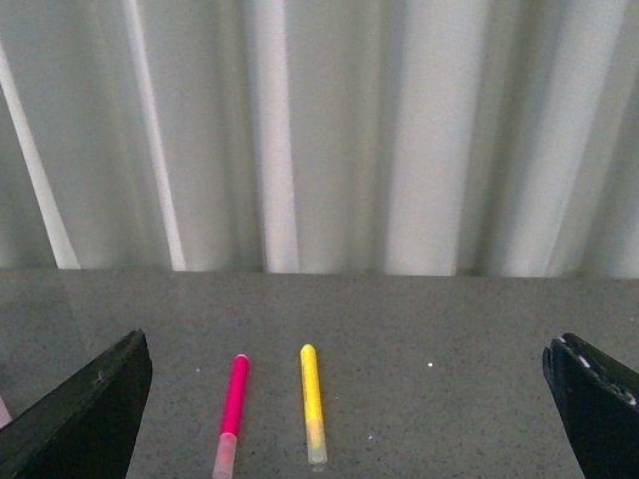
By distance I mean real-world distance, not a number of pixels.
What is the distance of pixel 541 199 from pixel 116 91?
537mm

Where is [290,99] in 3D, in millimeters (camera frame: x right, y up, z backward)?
(-32, 150, -517)

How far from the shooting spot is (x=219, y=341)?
532 mm

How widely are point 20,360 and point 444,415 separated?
0.440 metres

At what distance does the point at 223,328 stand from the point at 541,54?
464 mm

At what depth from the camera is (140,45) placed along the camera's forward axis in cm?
49.7

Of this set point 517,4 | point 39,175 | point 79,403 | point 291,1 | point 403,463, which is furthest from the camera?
point 39,175

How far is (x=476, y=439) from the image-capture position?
0.421 m

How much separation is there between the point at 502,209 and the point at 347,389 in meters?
0.333

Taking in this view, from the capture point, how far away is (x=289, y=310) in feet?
1.908

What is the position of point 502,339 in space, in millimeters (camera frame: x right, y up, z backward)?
(199, -110, -536)

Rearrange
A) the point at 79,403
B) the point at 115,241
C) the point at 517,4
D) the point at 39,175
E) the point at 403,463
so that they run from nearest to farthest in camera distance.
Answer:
the point at 79,403 → the point at 403,463 → the point at 517,4 → the point at 39,175 → the point at 115,241

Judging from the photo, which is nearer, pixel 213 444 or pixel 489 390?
pixel 213 444

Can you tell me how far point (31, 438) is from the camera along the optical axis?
0.066m

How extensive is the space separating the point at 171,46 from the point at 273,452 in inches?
16.41

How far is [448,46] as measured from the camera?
0.494 metres

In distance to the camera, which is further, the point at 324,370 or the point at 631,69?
the point at 631,69

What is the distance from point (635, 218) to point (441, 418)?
390mm

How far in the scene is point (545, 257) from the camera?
24.85 inches

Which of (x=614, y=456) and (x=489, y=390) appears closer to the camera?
(x=614, y=456)

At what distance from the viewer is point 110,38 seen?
55.4 cm

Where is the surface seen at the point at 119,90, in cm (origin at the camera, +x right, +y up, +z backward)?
(-24.8, 18.5, -58.9)

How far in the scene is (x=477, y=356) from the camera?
0.510m
